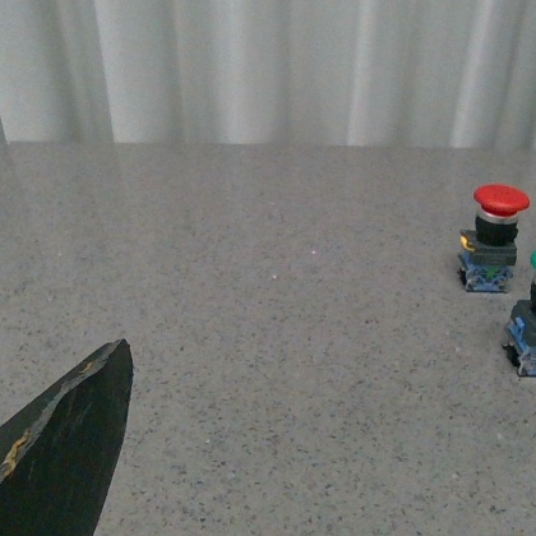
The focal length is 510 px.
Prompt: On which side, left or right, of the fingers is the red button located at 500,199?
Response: right

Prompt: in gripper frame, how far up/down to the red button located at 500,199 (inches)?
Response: down by 3.2

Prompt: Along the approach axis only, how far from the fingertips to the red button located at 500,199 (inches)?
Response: 9.6

